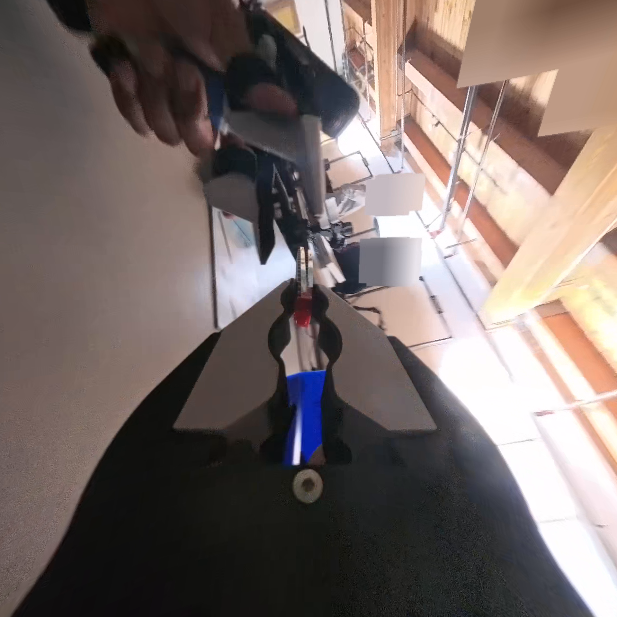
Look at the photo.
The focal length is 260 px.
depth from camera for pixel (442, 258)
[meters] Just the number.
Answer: 4.45
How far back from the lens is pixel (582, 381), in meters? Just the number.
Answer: 2.83
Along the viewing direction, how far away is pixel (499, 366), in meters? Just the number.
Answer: 3.57
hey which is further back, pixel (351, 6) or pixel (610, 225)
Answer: pixel (351, 6)
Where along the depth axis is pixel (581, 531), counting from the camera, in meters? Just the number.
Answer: 2.75
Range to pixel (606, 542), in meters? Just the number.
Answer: 2.57
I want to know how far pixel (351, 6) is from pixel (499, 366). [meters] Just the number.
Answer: 6.96
